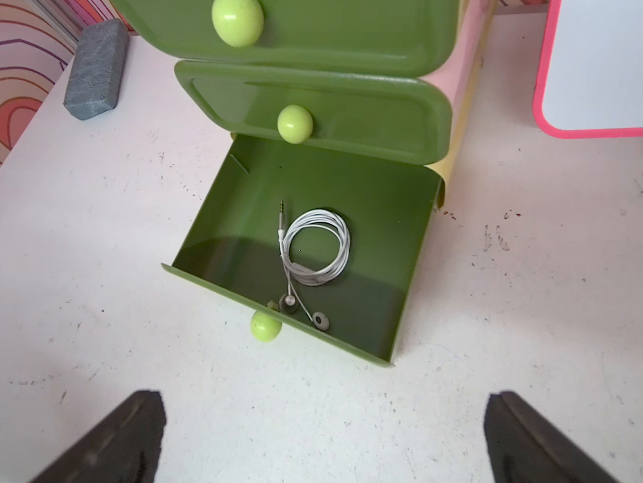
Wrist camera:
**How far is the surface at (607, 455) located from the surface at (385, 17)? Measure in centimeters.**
27.0 centimetres.

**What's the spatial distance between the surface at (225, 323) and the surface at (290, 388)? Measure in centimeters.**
8.4 centimetres.

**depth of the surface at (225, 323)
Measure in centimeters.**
32.0 centimetres.

